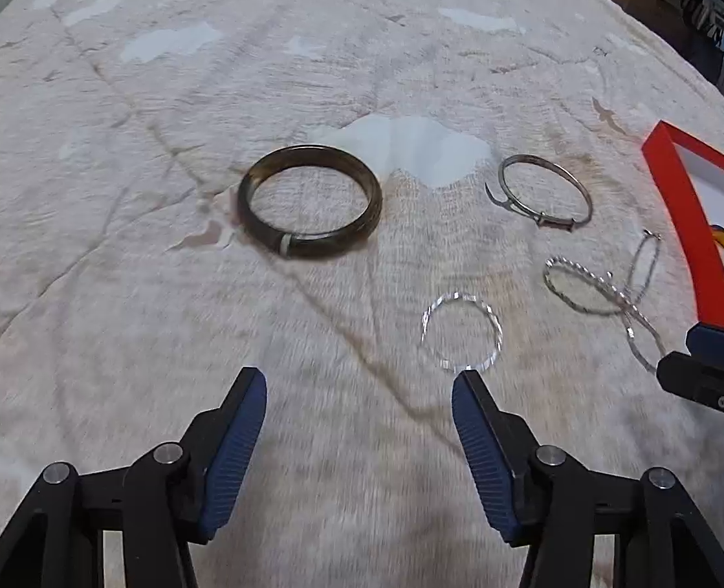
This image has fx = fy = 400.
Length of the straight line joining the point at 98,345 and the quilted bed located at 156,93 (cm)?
~19.9 centimeters

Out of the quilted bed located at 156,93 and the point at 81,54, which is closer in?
The quilted bed located at 156,93

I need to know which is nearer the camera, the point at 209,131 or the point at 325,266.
The point at 325,266

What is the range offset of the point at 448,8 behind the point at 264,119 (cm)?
~17.6 centimeters

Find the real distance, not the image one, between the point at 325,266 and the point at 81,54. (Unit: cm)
~38.5 centimeters

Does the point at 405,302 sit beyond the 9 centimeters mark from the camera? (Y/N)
Y

